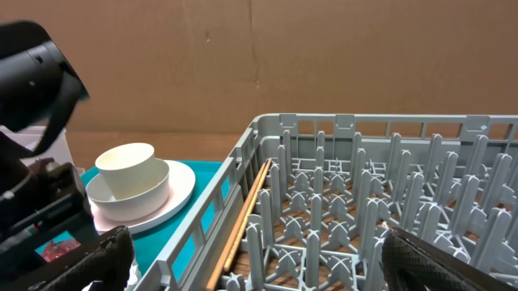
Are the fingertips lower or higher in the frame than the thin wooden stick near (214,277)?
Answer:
higher
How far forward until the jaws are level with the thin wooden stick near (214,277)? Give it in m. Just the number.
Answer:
0.108
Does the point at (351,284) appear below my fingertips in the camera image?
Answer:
yes
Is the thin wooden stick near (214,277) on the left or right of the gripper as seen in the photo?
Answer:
left
